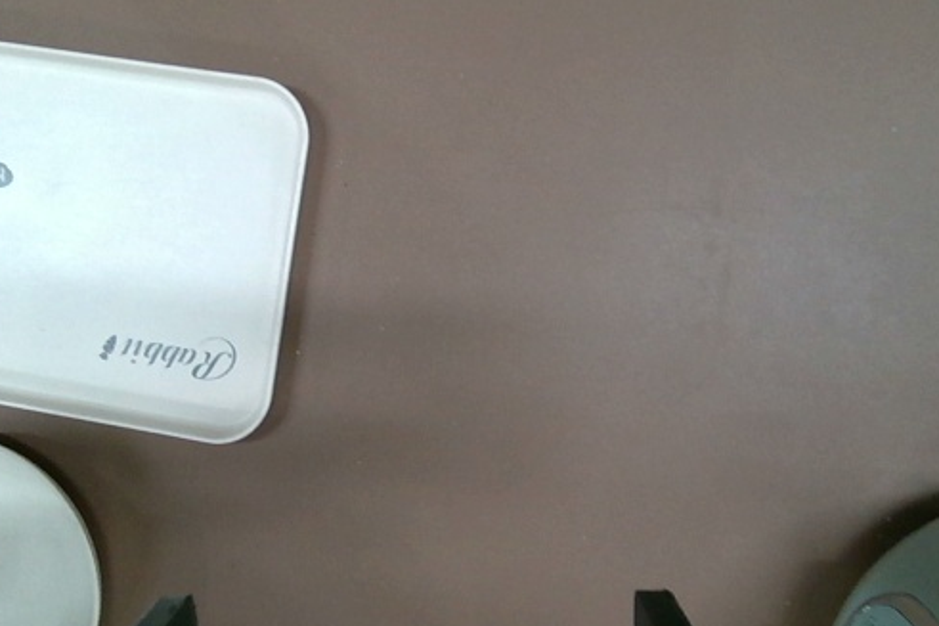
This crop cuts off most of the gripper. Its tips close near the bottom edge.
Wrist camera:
the tray at pixel (71, 219) side relative to gripper (left/right):
left
tool tip to the tray at pixel (71, 219) along axis (inches):
12.2
up/down move to align with the tray at pixel (71, 219) (tool frame) (inches; count up as positive):
+3.8
